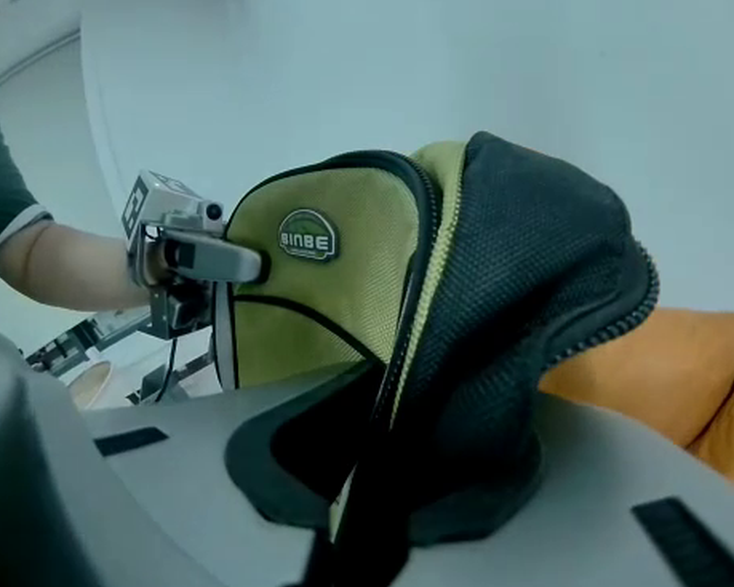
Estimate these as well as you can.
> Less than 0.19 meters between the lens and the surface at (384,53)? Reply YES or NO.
NO
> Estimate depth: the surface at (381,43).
About 0.364 meters
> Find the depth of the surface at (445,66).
About 0.304 meters
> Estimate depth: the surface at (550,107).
About 0.224 meters
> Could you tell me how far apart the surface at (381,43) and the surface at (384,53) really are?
About 0.026 meters
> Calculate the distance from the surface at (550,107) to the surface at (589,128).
About 0.065 meters
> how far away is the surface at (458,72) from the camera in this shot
About 0.296 meters
